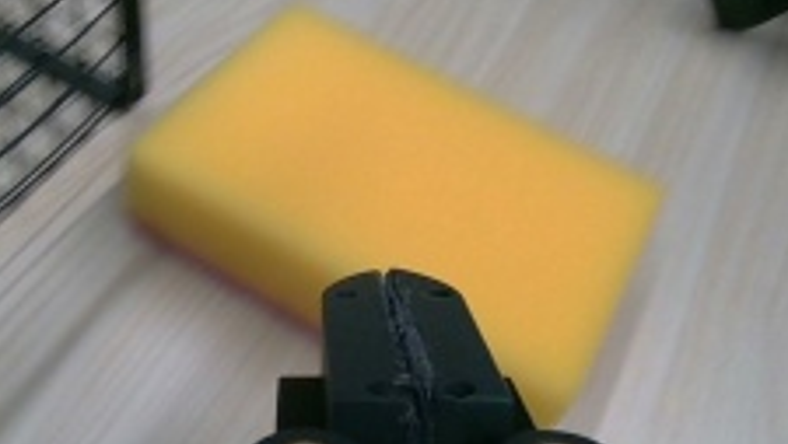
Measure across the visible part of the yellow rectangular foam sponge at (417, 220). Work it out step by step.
Real size ≈ 10.6 cm
Endpoints: (181, 102), (610, 316)
Apparent size = √((610 - 181)² + (316 - 102)²) = 479 px
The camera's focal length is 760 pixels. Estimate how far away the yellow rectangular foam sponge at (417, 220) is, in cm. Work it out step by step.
Depth = focal length · real size / apparent size = 760 · 10.6 / 479 = 16.8 cm
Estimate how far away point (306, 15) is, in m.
0.196
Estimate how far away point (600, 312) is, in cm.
16.0
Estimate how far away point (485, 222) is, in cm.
16.7
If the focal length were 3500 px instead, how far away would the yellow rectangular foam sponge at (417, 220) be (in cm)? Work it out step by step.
Depth = focal length · real size / apparent size = 3500 · 10.6 / 479 = 77.5 cm
